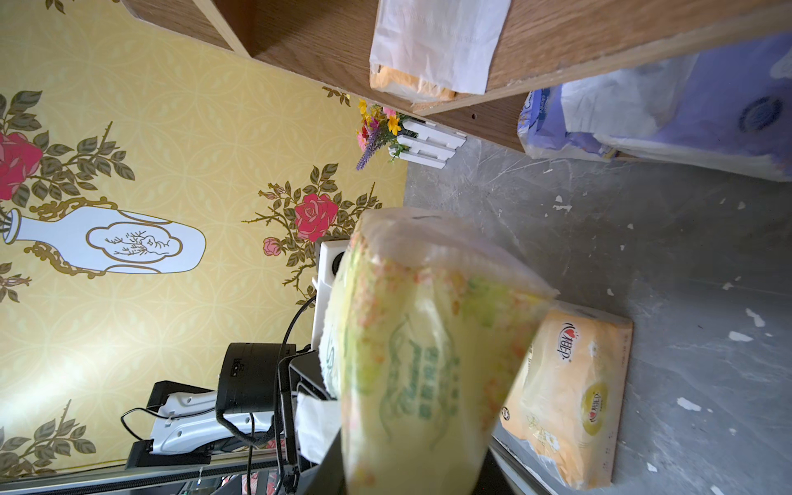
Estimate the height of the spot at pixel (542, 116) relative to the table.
About 2.7 in.
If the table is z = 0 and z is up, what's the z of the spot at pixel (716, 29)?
About 6.7 in.
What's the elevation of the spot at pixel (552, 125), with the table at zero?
About 2.6 in.
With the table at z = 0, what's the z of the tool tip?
About 8.8 in.
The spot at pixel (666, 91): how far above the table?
About 3.5 in.
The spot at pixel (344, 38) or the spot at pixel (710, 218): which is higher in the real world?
The spot at pixel (344, 38).
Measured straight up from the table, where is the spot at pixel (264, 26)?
About 12.1 in.
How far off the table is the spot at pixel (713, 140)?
About 2.9 in.
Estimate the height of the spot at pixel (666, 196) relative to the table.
About 0.0 in.
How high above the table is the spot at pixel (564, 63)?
About 6.7 in.
